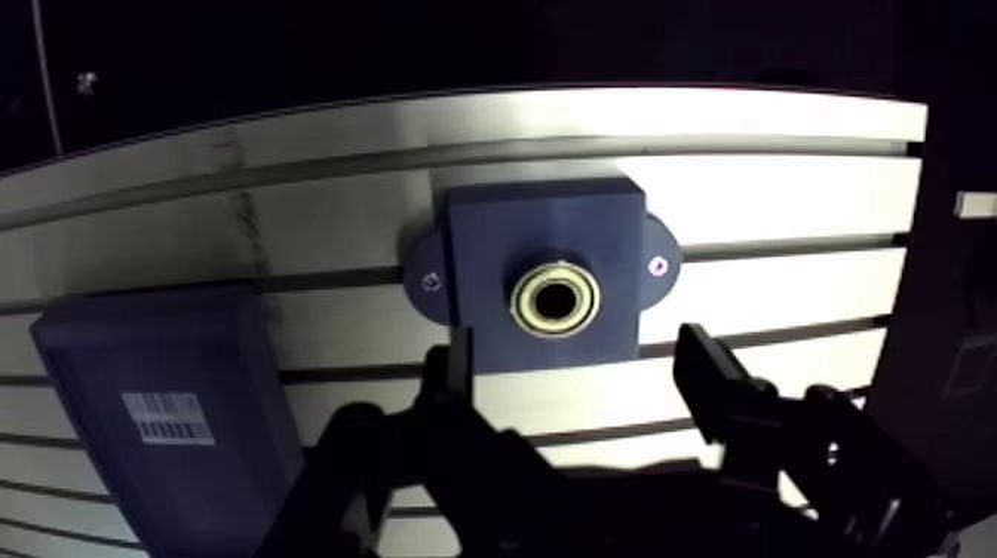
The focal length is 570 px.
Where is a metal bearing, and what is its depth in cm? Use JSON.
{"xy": [555, 291], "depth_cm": 22.0}
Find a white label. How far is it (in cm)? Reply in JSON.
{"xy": [168, 416], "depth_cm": 26.9}
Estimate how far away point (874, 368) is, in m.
0.279
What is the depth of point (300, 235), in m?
0.236
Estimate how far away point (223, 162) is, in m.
0.220
